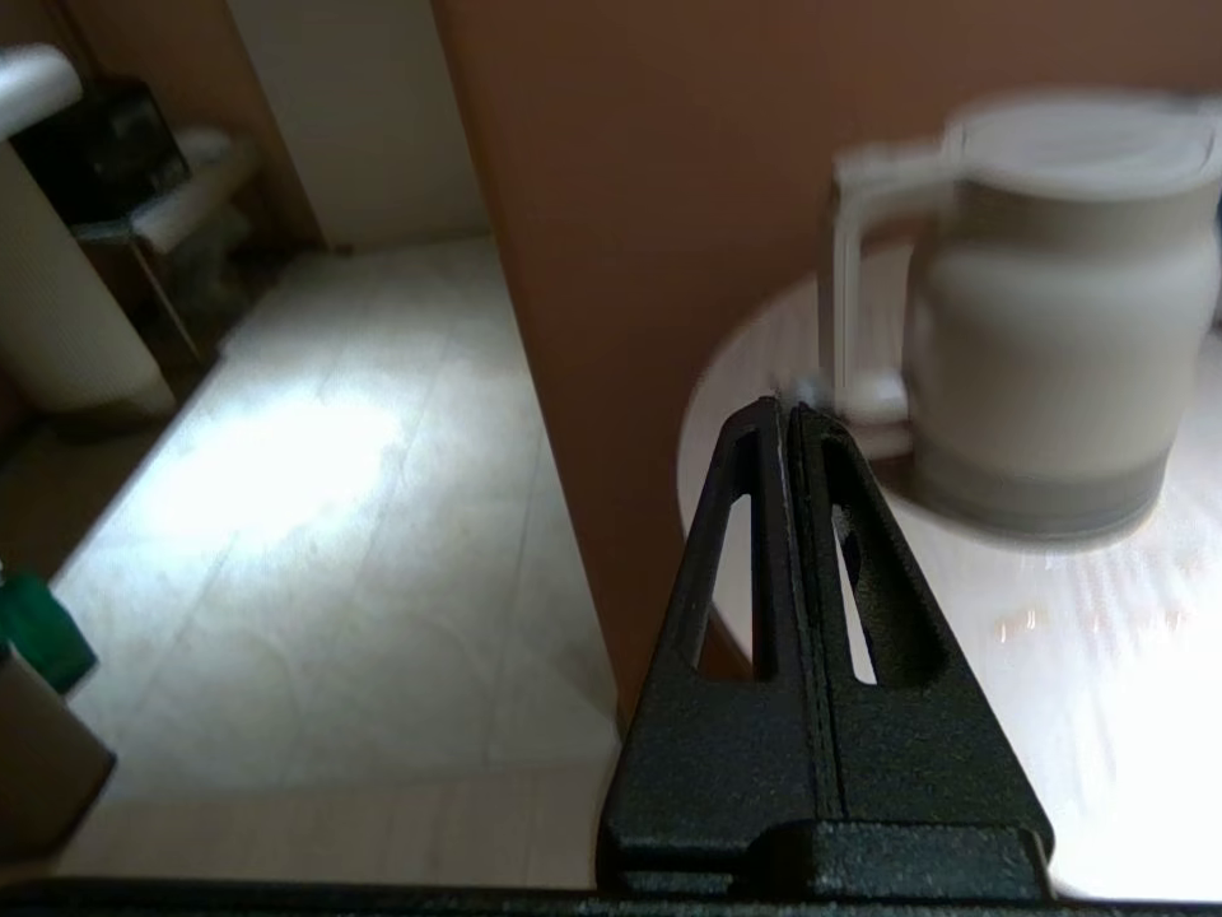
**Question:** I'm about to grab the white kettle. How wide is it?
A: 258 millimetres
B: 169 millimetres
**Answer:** B: 169 millimetres

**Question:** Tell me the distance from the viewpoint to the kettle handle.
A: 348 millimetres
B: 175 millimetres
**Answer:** A: 348 millimetres

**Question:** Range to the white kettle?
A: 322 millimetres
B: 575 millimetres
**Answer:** A: 322 millimetres

